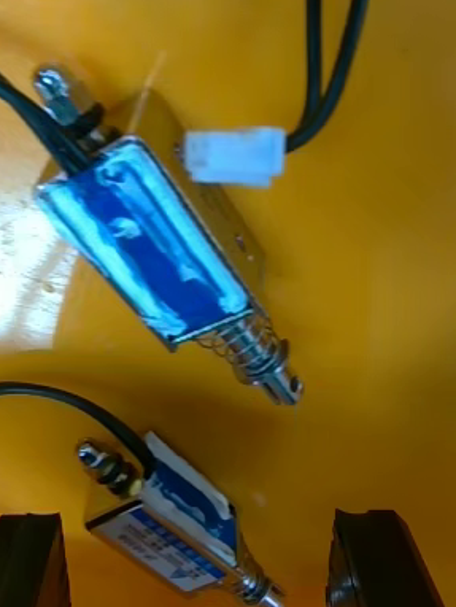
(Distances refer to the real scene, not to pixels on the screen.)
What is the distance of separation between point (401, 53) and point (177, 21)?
0.027m

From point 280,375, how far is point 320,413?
0.071 feet

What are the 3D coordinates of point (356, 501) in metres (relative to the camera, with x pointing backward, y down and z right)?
(-0.130, 0.039, 0.026)

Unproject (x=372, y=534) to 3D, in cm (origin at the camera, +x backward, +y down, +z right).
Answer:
(-9.7, 3.4, 2.1)

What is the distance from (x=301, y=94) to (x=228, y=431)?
6.5 centimetres

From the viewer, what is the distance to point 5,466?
12.3 cm

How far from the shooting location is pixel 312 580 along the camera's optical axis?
149 millimetres

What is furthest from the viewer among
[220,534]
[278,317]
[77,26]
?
[220,534]

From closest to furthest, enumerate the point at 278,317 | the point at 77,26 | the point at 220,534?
1. the point at 77,26
2. the point at 278,317
3. the point at 220,534

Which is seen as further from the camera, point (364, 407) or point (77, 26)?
point (364, 407)

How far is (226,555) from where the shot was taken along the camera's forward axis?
0.119 m

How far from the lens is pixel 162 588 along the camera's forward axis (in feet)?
0.461

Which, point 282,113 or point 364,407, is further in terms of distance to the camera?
point 364,407

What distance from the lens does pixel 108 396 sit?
11.1cm

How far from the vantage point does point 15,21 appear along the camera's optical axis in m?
0.069

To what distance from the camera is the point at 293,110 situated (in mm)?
77

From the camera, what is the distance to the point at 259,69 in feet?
0.240

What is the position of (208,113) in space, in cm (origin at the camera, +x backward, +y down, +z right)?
(-7.7, -2.4, -0.2)

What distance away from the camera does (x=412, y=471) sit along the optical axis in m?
0.124

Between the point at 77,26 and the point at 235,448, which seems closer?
the point at 77,26

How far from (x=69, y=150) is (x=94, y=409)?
5.8 cm

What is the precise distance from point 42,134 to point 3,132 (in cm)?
1.8

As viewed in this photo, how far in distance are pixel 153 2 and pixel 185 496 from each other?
8.3 centimetres
